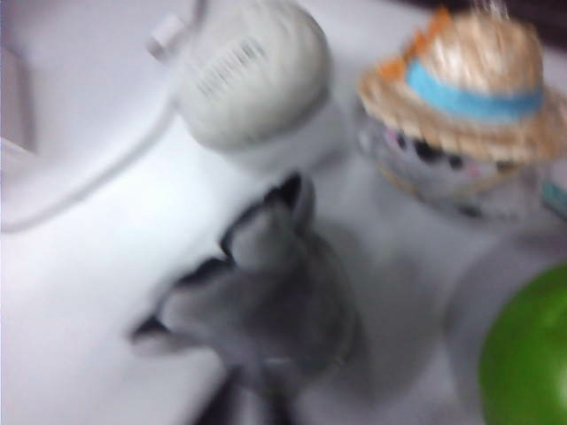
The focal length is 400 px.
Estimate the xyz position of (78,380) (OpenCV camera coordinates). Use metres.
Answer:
(-0.095, 0.077, 0.183)

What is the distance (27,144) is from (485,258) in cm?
23.8

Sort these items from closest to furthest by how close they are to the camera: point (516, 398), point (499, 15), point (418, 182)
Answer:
1. point (516, 398)
2. point (499, 15)
3. point (418, 182)

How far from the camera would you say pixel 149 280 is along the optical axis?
18.9 cm

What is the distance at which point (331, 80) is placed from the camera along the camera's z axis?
0.198 m

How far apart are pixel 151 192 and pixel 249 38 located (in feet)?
0.300

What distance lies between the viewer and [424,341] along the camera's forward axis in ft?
0.514

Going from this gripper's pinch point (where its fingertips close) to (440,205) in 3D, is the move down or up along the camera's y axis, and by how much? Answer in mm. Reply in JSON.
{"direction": "up", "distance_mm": 39}

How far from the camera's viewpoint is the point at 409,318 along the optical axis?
0.160 m

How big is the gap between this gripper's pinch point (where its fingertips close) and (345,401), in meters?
0.077

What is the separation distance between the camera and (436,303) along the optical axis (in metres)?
0.159

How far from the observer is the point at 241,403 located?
16.5 cm

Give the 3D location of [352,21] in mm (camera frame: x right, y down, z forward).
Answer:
(32, -96, 205)

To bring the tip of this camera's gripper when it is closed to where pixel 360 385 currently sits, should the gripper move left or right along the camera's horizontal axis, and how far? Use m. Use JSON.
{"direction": "right", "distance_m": 0.037}

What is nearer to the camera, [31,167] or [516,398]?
[516,398]

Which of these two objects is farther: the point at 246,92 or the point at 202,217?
the point at 202,217

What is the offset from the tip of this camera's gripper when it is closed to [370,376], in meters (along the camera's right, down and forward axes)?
(0.041, 0.027, 0.062)

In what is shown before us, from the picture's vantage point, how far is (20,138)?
220 millimetres

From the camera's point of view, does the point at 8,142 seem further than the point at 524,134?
Yes

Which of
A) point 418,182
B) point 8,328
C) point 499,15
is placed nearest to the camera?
point 499,15

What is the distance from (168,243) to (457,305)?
130mm

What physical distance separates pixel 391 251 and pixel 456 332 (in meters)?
0.039

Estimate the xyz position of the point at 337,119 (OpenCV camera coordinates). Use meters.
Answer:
(0.023, -0.043, 0.191)

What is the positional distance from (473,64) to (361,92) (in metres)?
0.036

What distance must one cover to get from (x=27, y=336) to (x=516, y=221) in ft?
0.743

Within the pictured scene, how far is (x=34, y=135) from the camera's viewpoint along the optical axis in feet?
0.755

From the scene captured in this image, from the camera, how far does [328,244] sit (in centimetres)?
17.5
